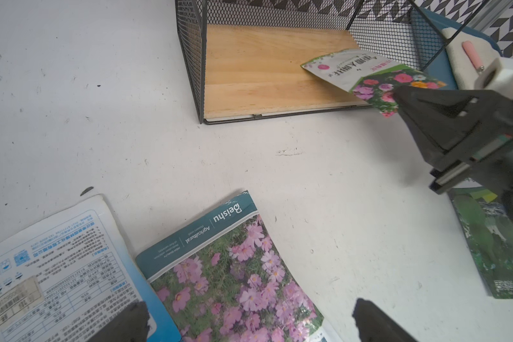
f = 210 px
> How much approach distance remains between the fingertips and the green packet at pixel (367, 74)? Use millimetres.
Something like 245 mm.
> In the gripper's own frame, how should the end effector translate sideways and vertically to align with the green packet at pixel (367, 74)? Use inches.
Move 6.6 in to the right and 3.0 in up.
